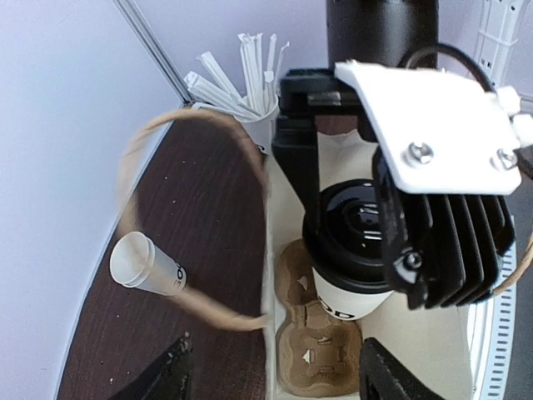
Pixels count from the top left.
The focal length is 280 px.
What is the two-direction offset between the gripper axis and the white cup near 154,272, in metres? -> left: 0.19 metres, down: 0.17 metres
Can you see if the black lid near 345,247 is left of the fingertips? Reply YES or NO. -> NO
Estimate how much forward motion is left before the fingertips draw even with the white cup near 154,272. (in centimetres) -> 26 centimetres
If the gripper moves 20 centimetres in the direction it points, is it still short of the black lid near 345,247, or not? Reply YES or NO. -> NO
